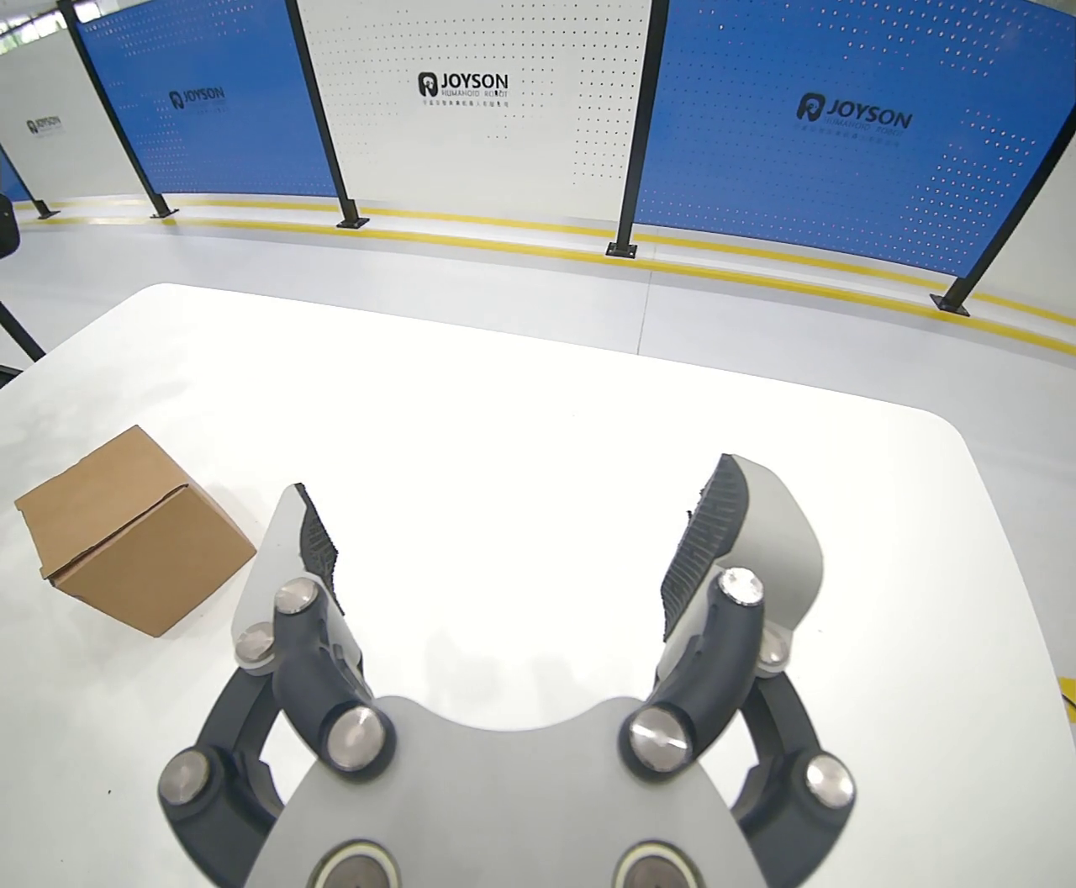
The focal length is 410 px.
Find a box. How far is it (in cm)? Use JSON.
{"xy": [124, 535], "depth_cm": 21.4}
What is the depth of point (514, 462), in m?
0.34
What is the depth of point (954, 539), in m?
0.28
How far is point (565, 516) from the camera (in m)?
0.30
